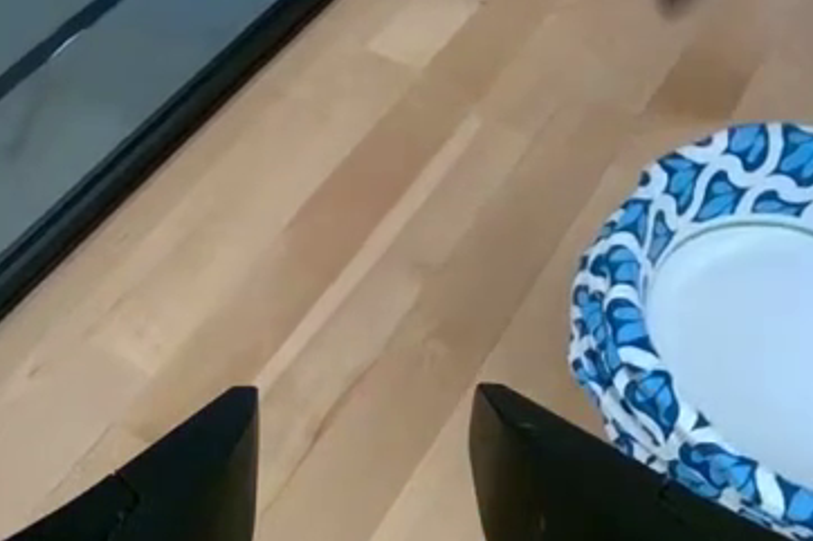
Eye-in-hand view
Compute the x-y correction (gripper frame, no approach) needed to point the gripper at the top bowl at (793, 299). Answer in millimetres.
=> 207 mm to the right and 55 mm down.
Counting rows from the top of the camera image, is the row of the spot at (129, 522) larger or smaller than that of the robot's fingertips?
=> Larger.
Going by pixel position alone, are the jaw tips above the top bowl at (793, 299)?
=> No.
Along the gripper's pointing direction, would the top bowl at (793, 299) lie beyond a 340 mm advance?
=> No.
